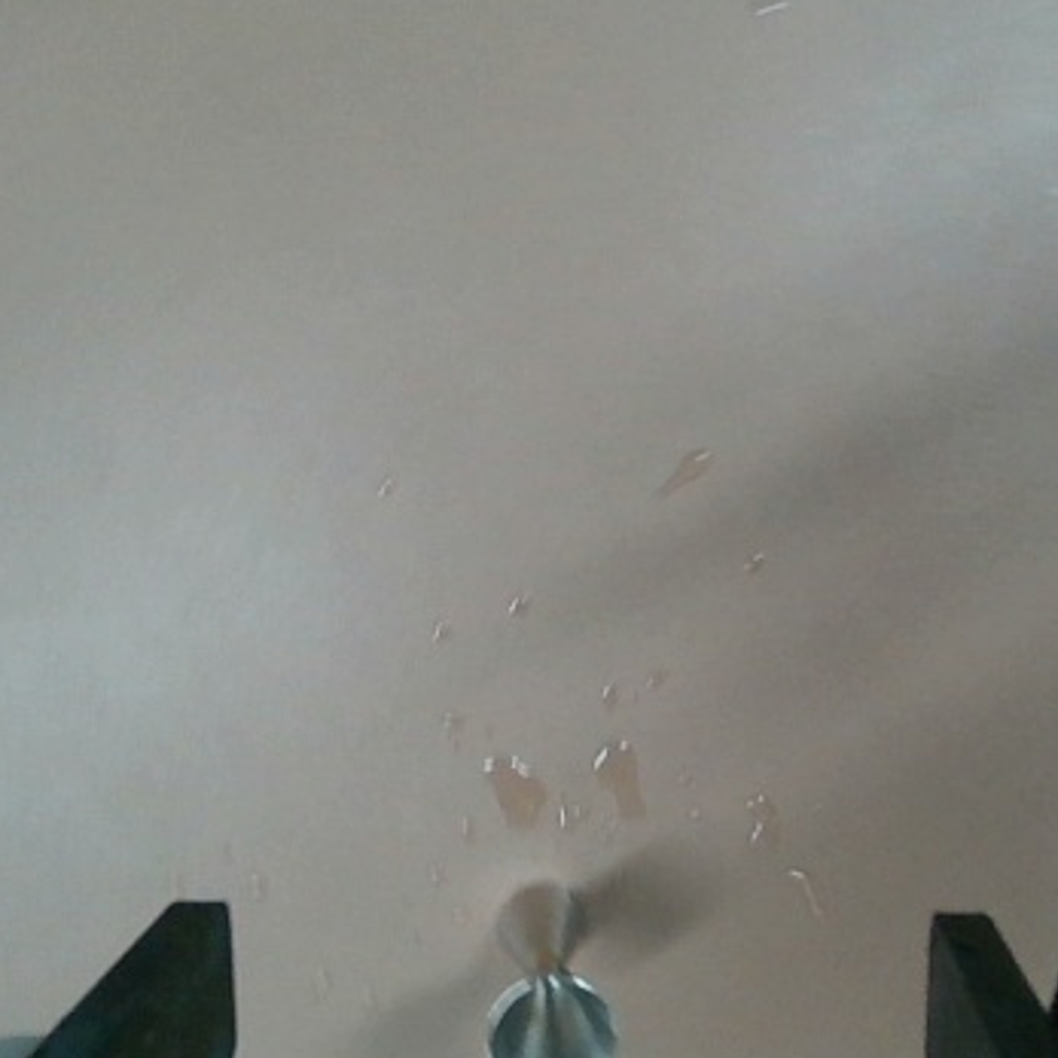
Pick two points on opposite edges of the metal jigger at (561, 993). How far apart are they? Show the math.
Physical size: about 3.9 cm
Edges: (501, 993), (599, 993)
Size in the image = 599 - 501 = 98 px
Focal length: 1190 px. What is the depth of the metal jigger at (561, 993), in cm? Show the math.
Distance = focal length * physical size / size in the image = 1190 * 3.9 / 98 = 47.4 cm
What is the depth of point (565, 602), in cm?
54.7
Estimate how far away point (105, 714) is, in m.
0.521
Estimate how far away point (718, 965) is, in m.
0.563
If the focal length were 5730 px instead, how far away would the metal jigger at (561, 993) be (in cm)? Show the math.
Distance = focal length * physical size / size in the image = 5730 * 3.9 / 98 = 228.0 cm
